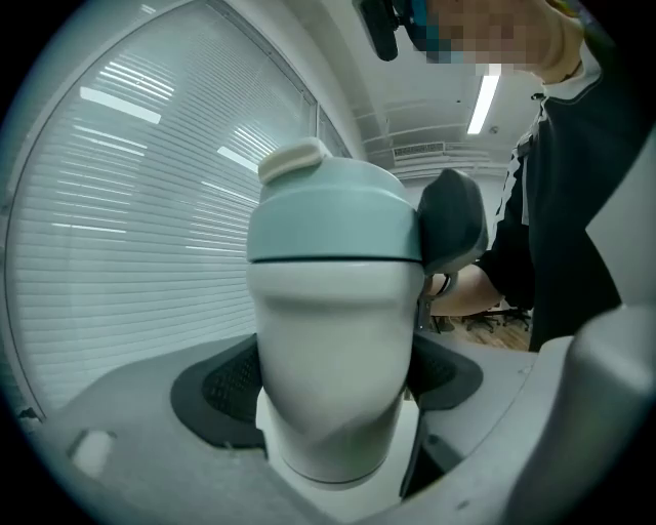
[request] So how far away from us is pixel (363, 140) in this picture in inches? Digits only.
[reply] 90.1
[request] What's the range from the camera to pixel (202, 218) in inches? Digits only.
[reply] 14.2
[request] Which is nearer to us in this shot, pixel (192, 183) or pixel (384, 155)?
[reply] pixel (192, 183)
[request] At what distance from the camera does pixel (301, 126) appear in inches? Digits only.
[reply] 30.2
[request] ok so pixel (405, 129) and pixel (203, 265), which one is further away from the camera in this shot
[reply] pixel (405, 129)
